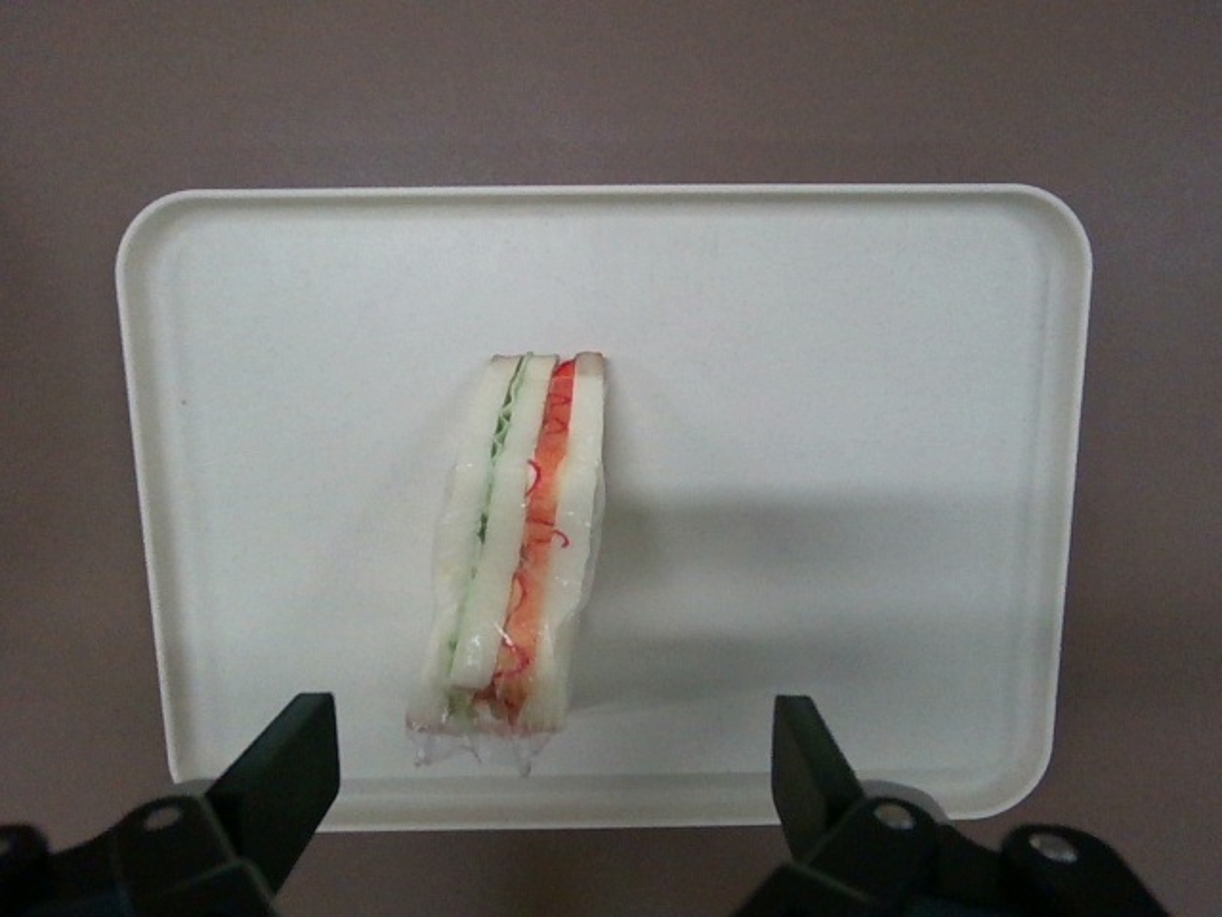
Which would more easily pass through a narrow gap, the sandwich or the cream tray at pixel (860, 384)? The sandwich
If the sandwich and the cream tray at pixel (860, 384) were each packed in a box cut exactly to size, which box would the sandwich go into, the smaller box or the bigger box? The smaller box
